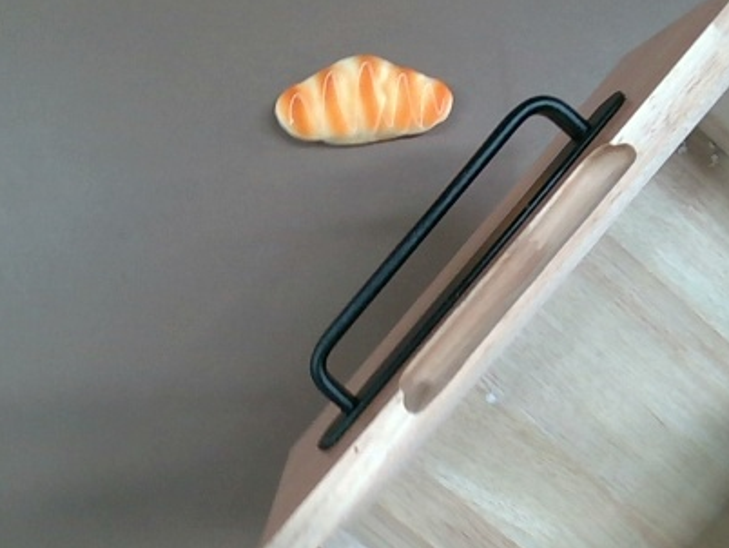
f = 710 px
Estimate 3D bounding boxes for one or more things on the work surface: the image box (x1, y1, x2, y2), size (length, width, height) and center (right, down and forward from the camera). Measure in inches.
1. toy croissant: [276, 54, 453, 145]; [5.1, 2.4, 1.3]; [0.0, -5.1, 21.4] in

